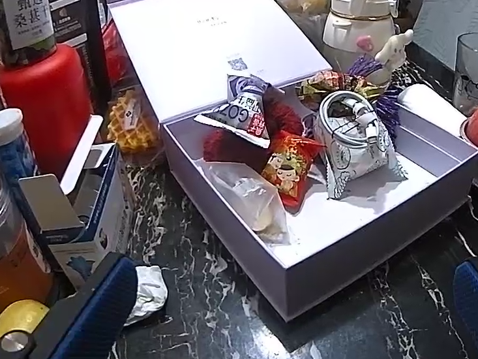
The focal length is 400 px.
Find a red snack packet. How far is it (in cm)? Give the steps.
Position in the image: (291, 158)
Edge pixels: (267, 161), (307, 177)
Size in pixels = sqrt((307 - 267)**2 + (177 - 161)**2) = 43 px
True size ~ 4.0 cm
Distance = focal length * true size / size in pixels = 400 * 4.0 / 43 = 37.2 cm
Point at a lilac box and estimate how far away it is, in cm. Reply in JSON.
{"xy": [194, 17], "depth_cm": 49.3}
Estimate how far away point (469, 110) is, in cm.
46.2
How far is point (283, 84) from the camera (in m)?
0.460
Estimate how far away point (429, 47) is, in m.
1.017
